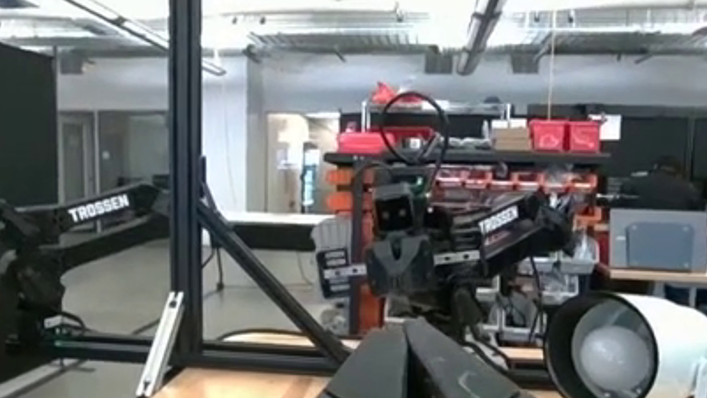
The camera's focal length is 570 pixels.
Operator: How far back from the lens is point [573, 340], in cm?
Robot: Around 55.1 centimeters
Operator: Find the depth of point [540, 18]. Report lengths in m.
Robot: Around 4.633 meters
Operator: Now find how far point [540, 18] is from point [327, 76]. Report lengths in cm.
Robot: Around 176.0 centimeters
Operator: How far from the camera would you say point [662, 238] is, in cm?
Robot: Around 220.2 centimeters
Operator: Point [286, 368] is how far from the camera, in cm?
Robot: Around 77.1 centimeters
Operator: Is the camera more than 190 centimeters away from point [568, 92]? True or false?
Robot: True
